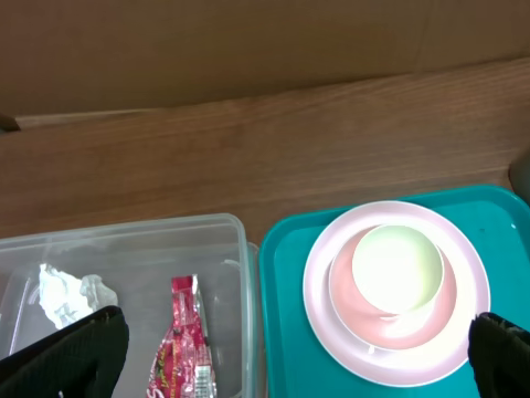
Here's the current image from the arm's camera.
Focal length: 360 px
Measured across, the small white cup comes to 7.4 cm.
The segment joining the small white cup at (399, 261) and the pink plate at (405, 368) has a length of 11.8 cm.
